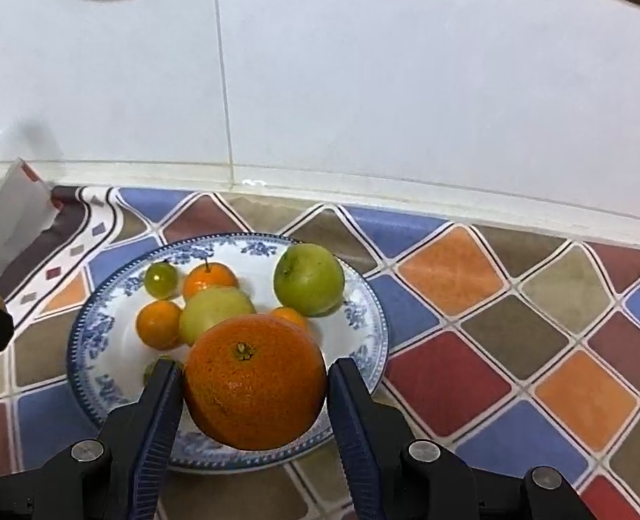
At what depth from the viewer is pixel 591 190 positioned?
32.7cm

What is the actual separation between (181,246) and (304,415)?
27.7cm

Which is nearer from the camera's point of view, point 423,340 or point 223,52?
point 423,340

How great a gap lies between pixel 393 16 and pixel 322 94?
0.09 meters

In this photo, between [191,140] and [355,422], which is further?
[191,140]

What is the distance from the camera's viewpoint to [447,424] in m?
0.24

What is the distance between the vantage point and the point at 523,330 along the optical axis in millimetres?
302

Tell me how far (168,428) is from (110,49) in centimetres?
35.7

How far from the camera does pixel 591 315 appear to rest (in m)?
0.31

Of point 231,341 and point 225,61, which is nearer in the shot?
point 231,341

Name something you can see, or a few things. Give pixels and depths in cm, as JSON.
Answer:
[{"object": "checkered cloth", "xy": [562, 331], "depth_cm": 29.9}]

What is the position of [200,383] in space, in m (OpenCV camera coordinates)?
(-0.031, 0.033, 0.107)

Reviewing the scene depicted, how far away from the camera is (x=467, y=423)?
0.783ft

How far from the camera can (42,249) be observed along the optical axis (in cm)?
36.3

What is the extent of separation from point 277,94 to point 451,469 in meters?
0.32

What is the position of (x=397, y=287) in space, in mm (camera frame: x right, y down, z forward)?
(62, 22, 339)

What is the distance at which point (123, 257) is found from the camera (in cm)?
36.0

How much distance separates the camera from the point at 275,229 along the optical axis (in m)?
0.37
